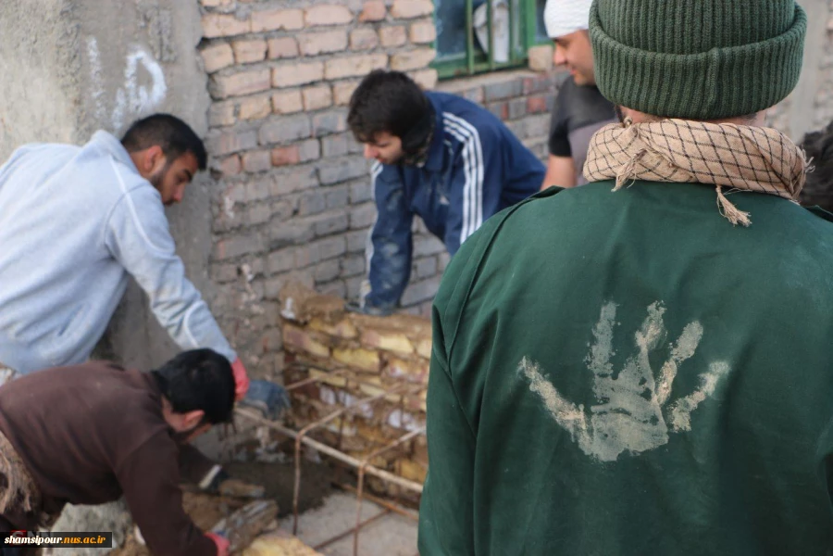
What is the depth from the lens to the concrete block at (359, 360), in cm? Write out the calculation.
Opposite edges: (331, 353), (381, 363)
True span parallel to the image plane ≈ 22.1 cm
Apparent span = sqrt((381 - 331)^2 + (363 - 353)^2) = 51 px
Focal length ≈ 850 px
Depth = focal length * true span / apparent span = 850 * 22.1 / 51 = 368.3 cm
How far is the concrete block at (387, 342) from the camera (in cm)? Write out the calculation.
Opposite edges: (360, 335), (414, 348)
True span parallel to the image plane ≈ 23.3 cm
Apparent span = sqrt((414 - 360)^2 + (348 - 335)^2) = 56 px
Depth = focal length * true span / apparent span = 850 * 23.3 / 56 = 353.7 cm
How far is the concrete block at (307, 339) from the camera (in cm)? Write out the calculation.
Opposite edges: (282, 333), (330, 351)
True span parallel to the image plane ≈ 23.6 cm
Apparent span = sqrt((330 - 282)^2 + (351 - 333)^2) = 51 px
Depth = focal length * true span / apparent span = 850 * 23.6 / 51 = 393.3 cm
